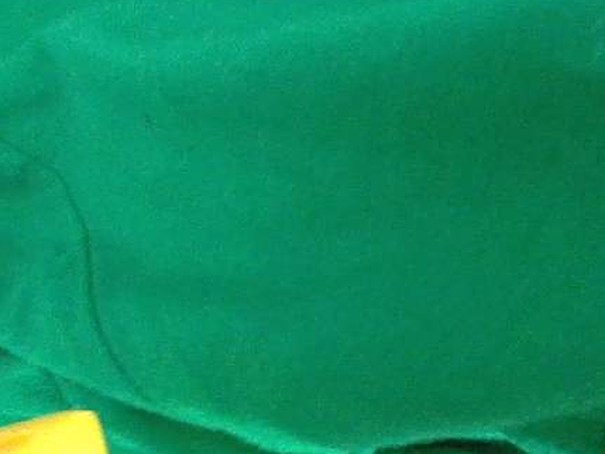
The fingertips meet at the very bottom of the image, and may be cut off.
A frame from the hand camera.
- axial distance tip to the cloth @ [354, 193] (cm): 3.1
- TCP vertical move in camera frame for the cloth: up
